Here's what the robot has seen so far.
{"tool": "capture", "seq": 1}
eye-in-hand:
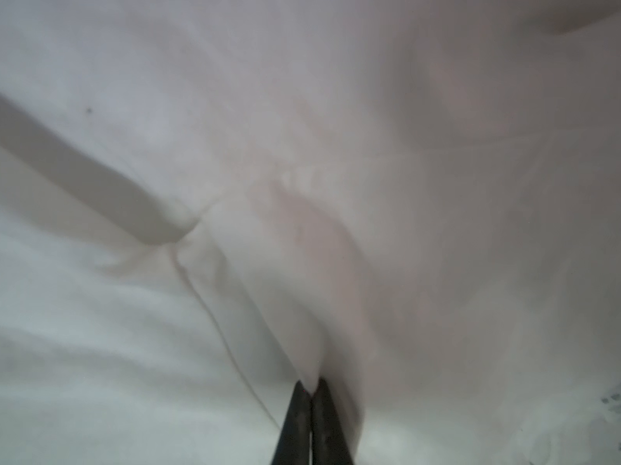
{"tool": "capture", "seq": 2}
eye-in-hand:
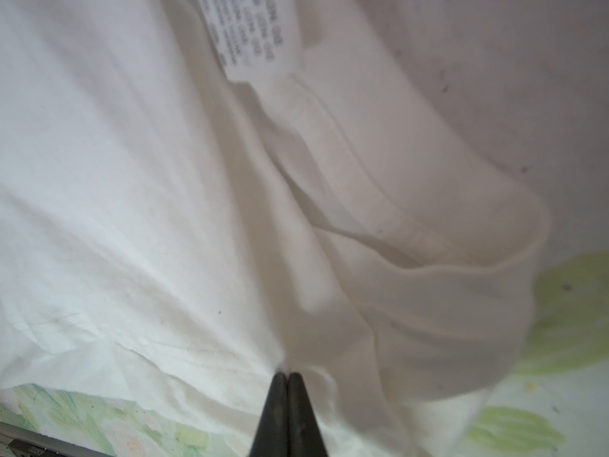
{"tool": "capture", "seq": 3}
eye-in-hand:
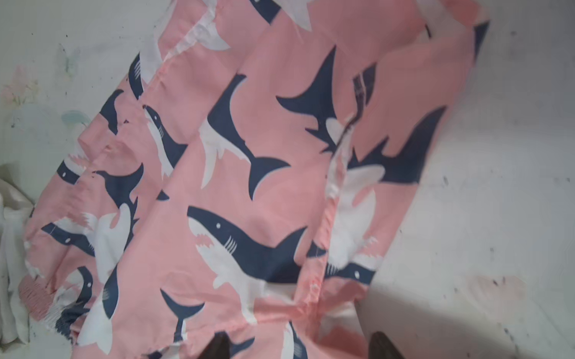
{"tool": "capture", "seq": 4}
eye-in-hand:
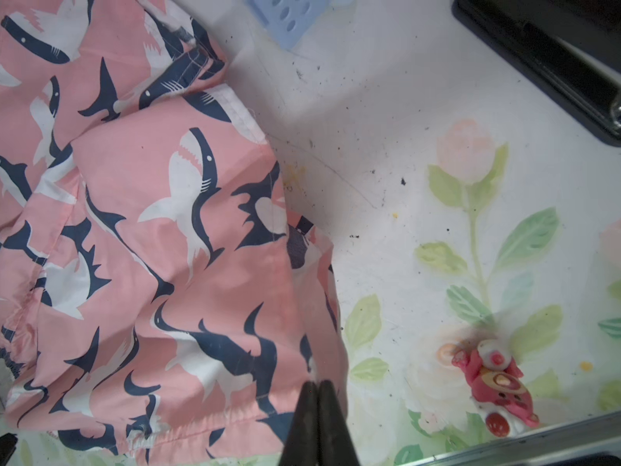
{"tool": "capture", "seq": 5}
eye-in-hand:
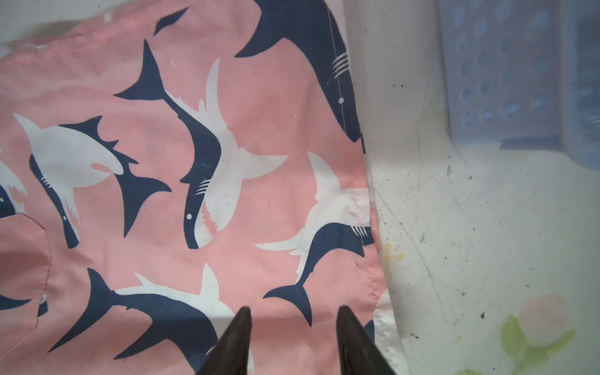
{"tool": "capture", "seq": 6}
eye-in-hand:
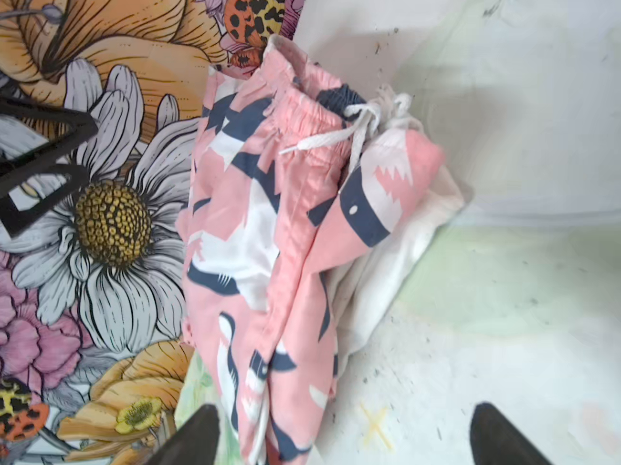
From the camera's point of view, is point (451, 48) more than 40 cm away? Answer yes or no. No.
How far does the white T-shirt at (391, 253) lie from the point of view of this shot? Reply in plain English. The scene depth at the white T-shirt at (391, 253) is 18.8 cm.
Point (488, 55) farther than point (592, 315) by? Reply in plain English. Point (488, 55) is more remote from the camera than point (592, 315) by 6.1 cm.
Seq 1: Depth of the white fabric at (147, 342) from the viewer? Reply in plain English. Relative to the camera, the white fabric at (147, 342) sits at a depth of 8.2 cm.
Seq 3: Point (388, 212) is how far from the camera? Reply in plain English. From where the picture was taken, point (388, 212) is about 17.1 cm away.
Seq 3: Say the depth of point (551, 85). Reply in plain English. The range from the camera to point (551, 85) is 15.8 cm.
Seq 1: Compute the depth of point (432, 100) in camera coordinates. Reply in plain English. In camera coordinates, point (432, 100) has a depth of 9.1 cm.
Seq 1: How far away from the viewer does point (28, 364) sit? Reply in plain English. Measured from the camera, point (28, 364) is 7.5 cm away.
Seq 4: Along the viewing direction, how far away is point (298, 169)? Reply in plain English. Relative to the camera, point (298, 169) sits at a depth of 24.1 cm.
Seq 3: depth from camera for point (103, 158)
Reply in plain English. From the lens, point (103, 158) is about 30.6 cm away.
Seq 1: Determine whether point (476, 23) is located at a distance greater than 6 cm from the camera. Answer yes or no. Yes.
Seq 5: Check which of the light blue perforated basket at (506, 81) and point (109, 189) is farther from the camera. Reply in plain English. In terms of distance to the camera, between the light blue perforated basket at (506, 81) and point (109, 189) the larger belongs to point (109, 189).
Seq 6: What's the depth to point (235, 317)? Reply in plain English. The camera sees point (235, 317) at a depth of 21.6 cm.
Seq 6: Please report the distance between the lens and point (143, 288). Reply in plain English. The range from the camera to point (143, 288) is 46.2 cm.
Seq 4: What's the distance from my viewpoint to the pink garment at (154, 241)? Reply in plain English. The pink garment at (154, 241) appears at a camera distance of 23.5 cm.
